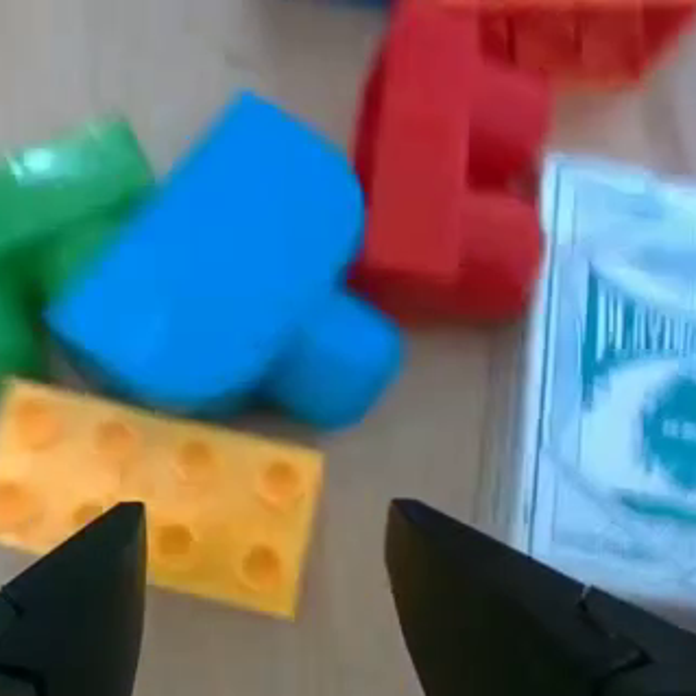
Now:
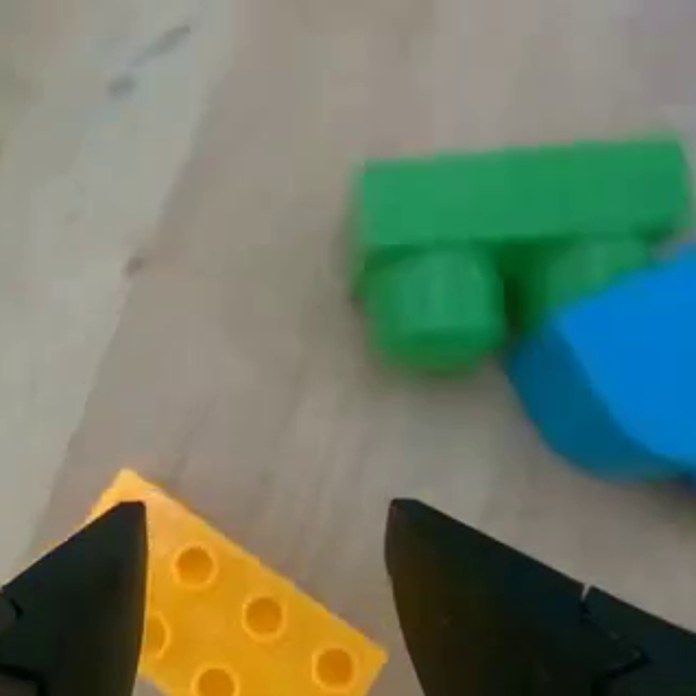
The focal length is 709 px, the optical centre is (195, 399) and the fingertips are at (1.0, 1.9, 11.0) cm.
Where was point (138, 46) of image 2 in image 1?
out of view
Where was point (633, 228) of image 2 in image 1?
[90, 209]
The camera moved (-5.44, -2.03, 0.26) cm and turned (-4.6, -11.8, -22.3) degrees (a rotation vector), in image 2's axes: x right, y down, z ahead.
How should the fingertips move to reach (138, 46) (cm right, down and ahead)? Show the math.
In image 1: out of view, so can't triangulate
Depth ≈ 18.2 cm
Right of the camera = (x − centre x) × depth ÷ focal length = (138 − 195) × 18.2 ÷ 709 = -1.5 cm
Down from the camera = (y − centre y) × depth ÷ focal length = (46 − 399) × 18.2 ÷ 709 = -9.1 cm
From the fingertips = (right, down, depth) − fingertips = (-1.5, -9.1, 18.2) − (1.0, 1.9, 11.0) = (-2.5, -11.0, 7.2) cm
Between the fingers? no
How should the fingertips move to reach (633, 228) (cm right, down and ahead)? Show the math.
In image 1: (90, 209)
Lens distortion: small
Without the rotation = (90, 209) rotated by (4.6, 11.8, 22.3) degrees = (326, 149)
Parallax in x = 326 − 633 = -307 px
Pixels from centre = 326 − 195 = 131 px
Depth = (focal length × move right − pixels from centre × move ahead) ÷ parallax = (709 × (-5.44) − 131 × 0.26) ÷ (-307) = (-3856.96 − 34.06) ÷ (-307) = -3891.02 ÷ (-307) = 12.7 cm
Right of the camera = (x − centre x) × depth ÷ focal length = (633 − 195) × 12.7 ÷ 709 = 7.8 cm
Down from the camera = (y − centre y) × depth ÷ focal length = (228 − 399) × 12.7 ÷ 709 = -3.1 cm
From the fingertips = (right, down, depth) − fingertips = (7.8, -3.1, 12.7) − (1.0, 1.9, 11.0) = (6.8, -5.0, 1.7) cm
Between the fingers? no
